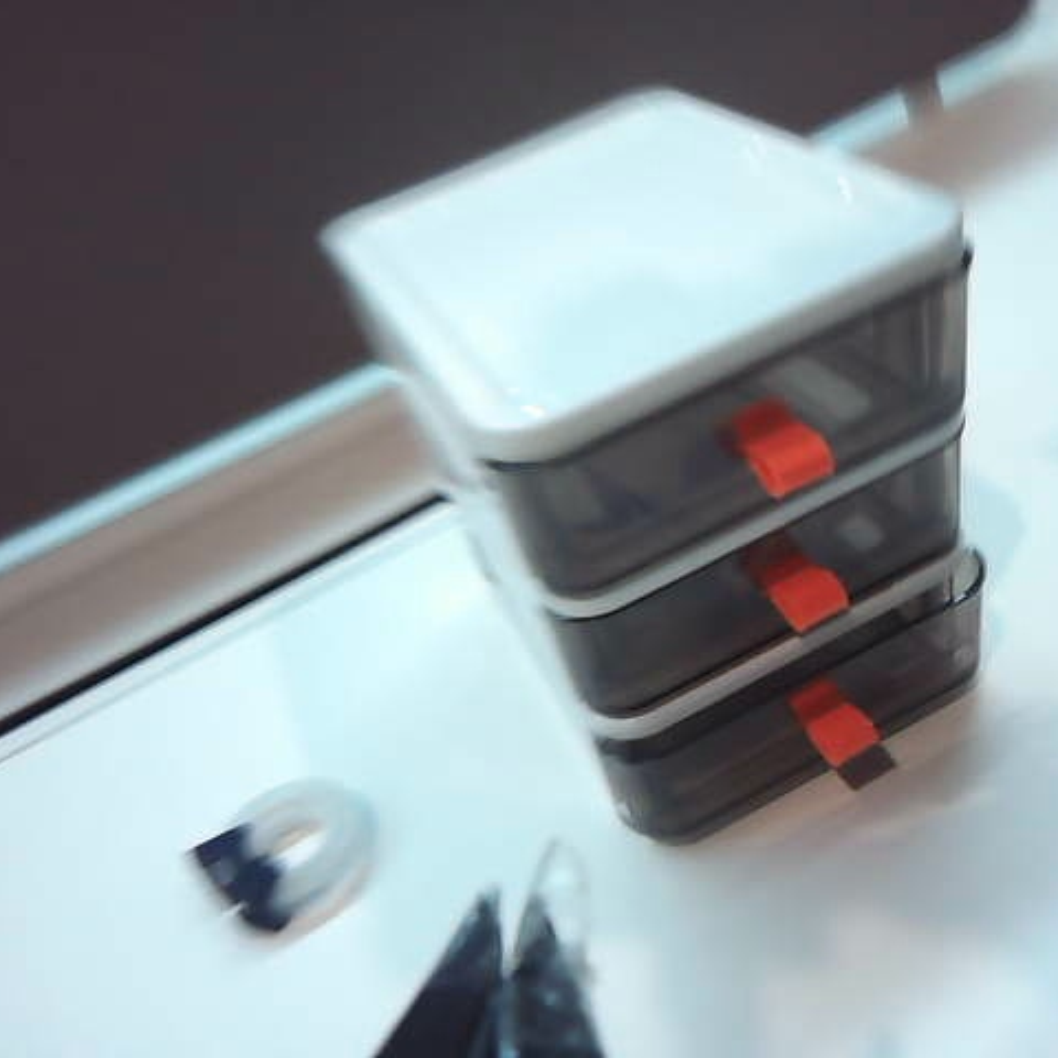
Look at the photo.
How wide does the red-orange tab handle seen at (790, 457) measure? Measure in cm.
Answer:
~1.7 centimeters
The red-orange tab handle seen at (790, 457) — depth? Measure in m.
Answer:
~0.237 meters
